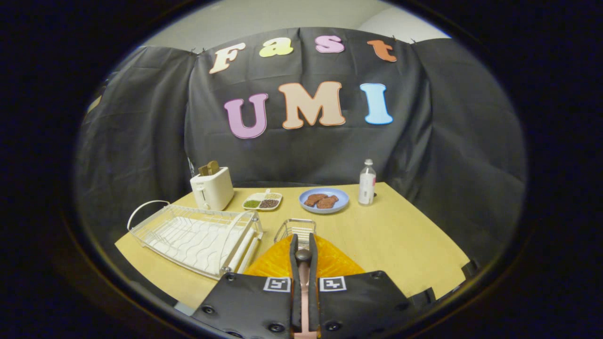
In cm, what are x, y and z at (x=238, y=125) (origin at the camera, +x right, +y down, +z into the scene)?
(-41.9, -36.8, 86.2)

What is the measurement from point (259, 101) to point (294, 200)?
69.0 centimetres

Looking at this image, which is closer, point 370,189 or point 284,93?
point 370,189

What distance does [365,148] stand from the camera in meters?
0.813

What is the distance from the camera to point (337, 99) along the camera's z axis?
2.489 ft

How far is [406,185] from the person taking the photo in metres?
0.803

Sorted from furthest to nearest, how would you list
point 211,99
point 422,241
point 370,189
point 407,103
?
point 211,99, point 407,103, point 370,189, point 422,241

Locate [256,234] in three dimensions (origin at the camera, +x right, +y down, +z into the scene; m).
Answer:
(-0.147, 0.205, 0.421)

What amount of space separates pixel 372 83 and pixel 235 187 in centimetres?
118.2

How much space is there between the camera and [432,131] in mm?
676

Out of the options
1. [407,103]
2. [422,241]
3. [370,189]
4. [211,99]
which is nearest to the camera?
[422,241]

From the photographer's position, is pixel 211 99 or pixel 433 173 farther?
pixel 211 99

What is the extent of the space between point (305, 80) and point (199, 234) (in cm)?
100.1

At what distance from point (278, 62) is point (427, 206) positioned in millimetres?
1434

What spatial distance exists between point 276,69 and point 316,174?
2.663 feet

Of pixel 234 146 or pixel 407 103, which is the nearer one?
pixel 407 103

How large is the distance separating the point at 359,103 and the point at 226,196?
2.920 ft

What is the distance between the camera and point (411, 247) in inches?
12.02

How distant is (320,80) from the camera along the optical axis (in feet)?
2.401

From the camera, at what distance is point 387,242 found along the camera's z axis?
13.99 inches

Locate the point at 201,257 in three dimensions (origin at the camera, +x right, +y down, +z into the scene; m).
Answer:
(-0.276, 0.250, 0.285)

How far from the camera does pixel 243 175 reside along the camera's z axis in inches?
38.21

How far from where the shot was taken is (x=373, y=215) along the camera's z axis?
500 millimetres
